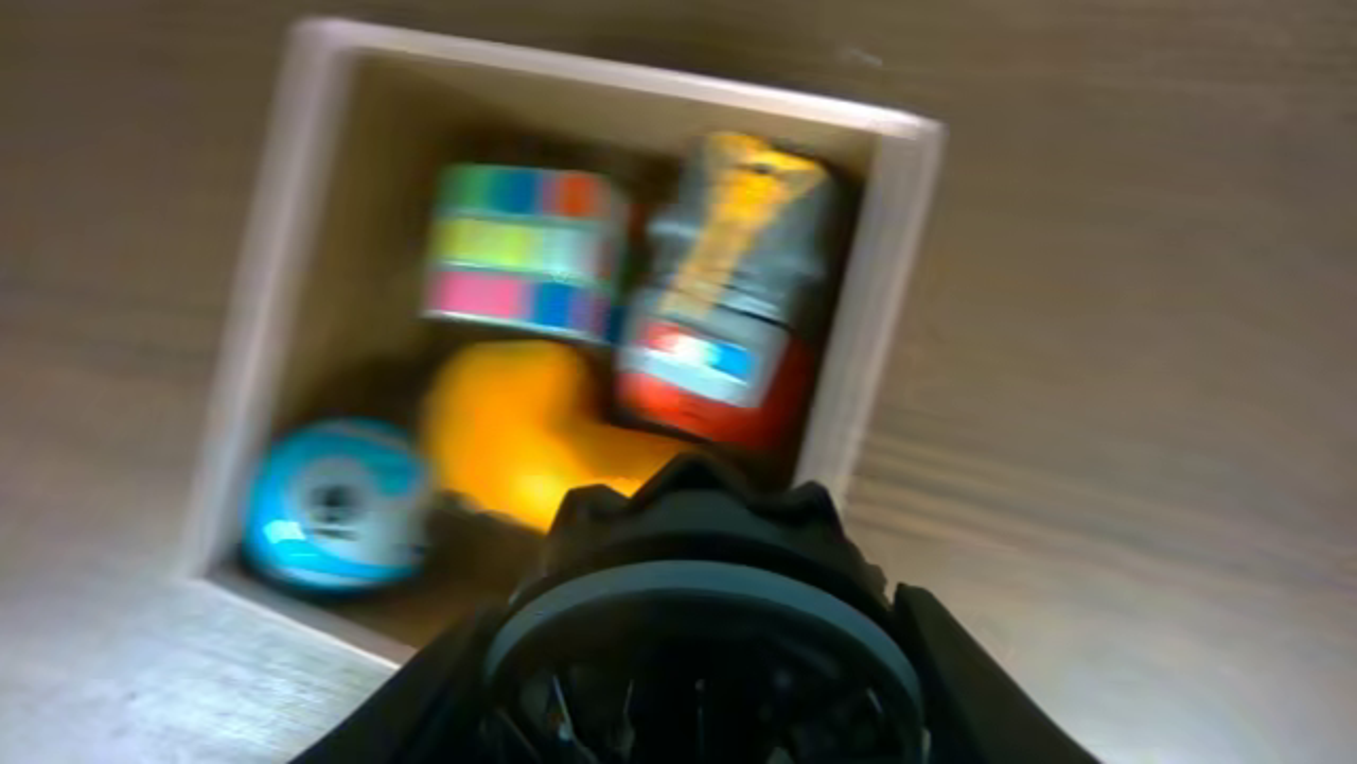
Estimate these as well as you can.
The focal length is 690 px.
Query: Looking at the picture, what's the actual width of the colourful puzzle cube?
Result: Around 7.0 cm across.
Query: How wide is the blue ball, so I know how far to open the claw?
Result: Close to 5.6 cm.
